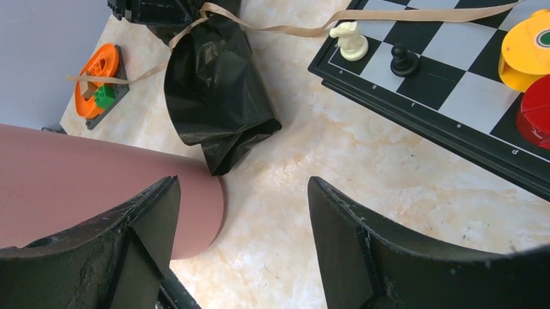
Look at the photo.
Operator: Which of the thin tan ribbon near (469, 14) or the black wrapping near (223, 118) could be slid right, as the camera sees it, without getting any closer to the other?
Robot: the thin tan ribbon
Operator: Would denying that the black wrapping near (223, 118) is to the right of the thin tan ribbon near (469, 14) be a mistake?
Robot: no
